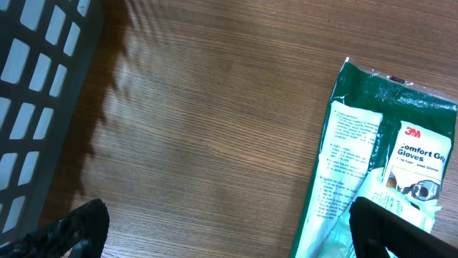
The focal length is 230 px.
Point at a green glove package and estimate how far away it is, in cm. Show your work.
Location: (388, 132)
Opposite edges: (317, 157), (440, 188)
Size in the image = √((440 − 317)² + (188 − 157)²) = 127 px
Actual size ≈ 12.9 cm
Distance from the camera = focal length × actual size ÷ size in the image = 230 × 12.9 ÷ 127 = 23.4 cm
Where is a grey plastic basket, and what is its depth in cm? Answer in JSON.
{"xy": [50, 28], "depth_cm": 16.4}
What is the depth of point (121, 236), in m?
0.23
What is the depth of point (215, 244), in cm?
23.3
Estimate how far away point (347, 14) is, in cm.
25.8
